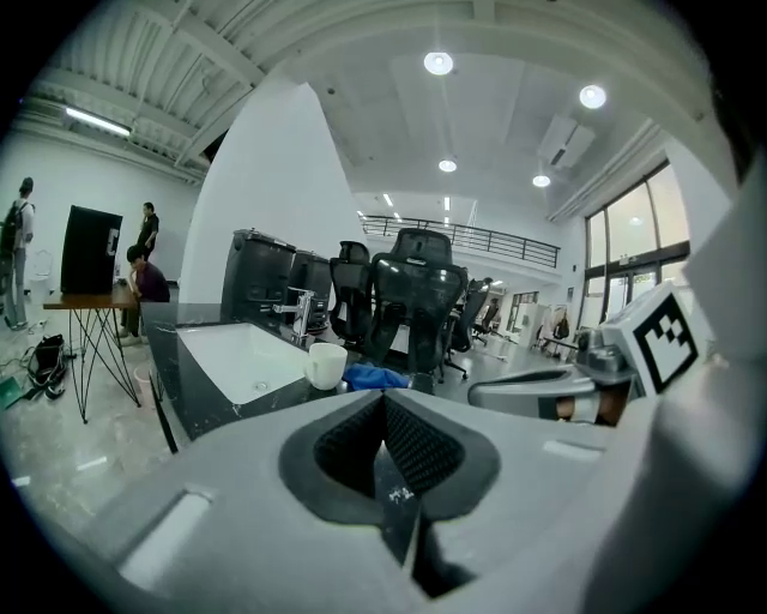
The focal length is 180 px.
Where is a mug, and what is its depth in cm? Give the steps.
Position in the image: (326, 363)
Edge pixels: (307, 361), (343, 371)
Size in pixels = √((343 - 307)² + (371 - 361)²) = 37 px
Actual size ≈ 7.4 cm
Depth = focal length × actual size / size in pixels = 180 × 7.4 / 37 = 36.0 cm
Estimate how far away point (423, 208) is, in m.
5.925
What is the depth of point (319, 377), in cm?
33.1
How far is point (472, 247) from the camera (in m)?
5.811
